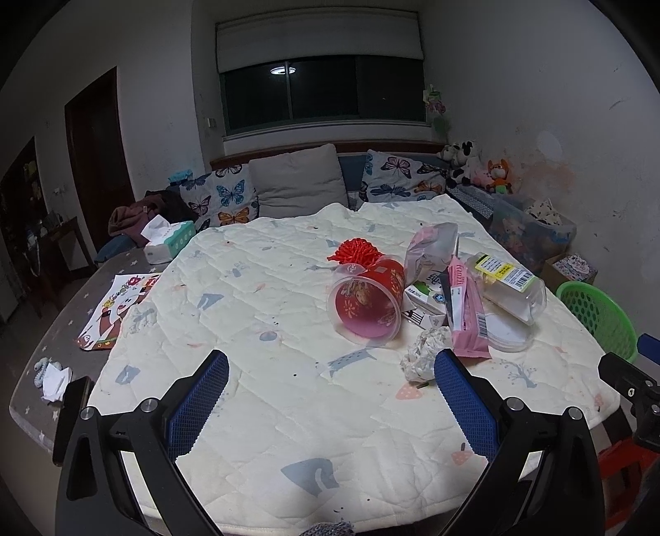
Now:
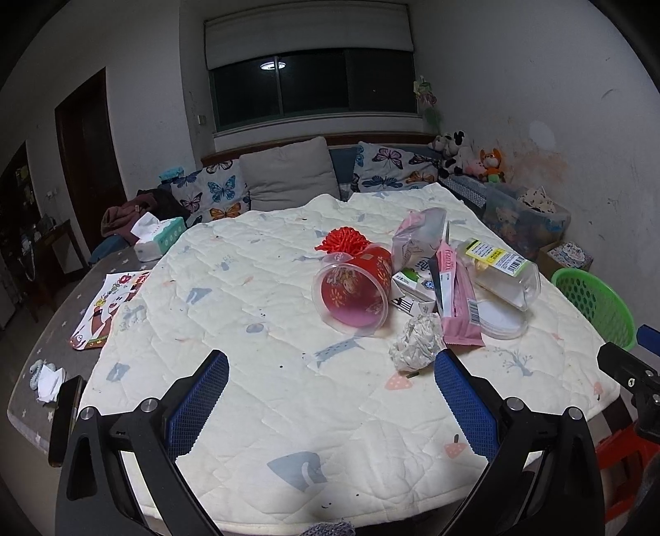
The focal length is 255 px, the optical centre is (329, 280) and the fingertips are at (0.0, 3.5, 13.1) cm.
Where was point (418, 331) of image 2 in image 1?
[430, 344]
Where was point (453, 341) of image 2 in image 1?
[462, 354]
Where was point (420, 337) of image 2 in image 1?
[431, 349]
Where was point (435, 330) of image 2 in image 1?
[446, 343]
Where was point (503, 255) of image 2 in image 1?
[512, 270]
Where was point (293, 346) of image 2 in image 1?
[306, 355]
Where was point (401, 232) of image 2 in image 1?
[414, 246]
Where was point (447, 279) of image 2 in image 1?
[458, 293]
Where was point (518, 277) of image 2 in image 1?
[525, 293]
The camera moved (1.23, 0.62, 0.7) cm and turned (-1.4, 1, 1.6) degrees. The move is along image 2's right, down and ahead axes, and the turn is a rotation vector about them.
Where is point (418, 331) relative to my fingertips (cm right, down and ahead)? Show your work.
Same point in image 1: (430, 344)
Lens distortion: small
Without the rotation = (430, 344) rotated by (1.4, -1, -1.6) degrees = (426, 334)
Disparity in x = 426 - 418 = 8 px, too small to triangulate
Depth by eye ≈ 22.2 cm
Right of the camera ≈ 8.3 cm
Down from the camera ≈ 4.8 cm
From the fingertips = (right, down, depth) - fingertips = (8.3, 4.8, 22.2) - (0.0, 3.5, 13.1) = (8.3, 1.3, 9.1) cm
Between the fingers? no
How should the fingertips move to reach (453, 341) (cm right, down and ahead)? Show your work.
Same point in image 1: (462, 354)
Lens distortion: too large to triangulate
Depth by eye ≈ 23.5 cm
Right of the camera ≈ 12.8 cm
Down from the camera ≈ 6.3 cm
From the fingertips = (right, down, depth) - fingertips = (12.8, 6.3, 23.5) - (0.0, 3.5, 13.1) = (12.8, 2.8, 10.4) cm
Between the fingers? no
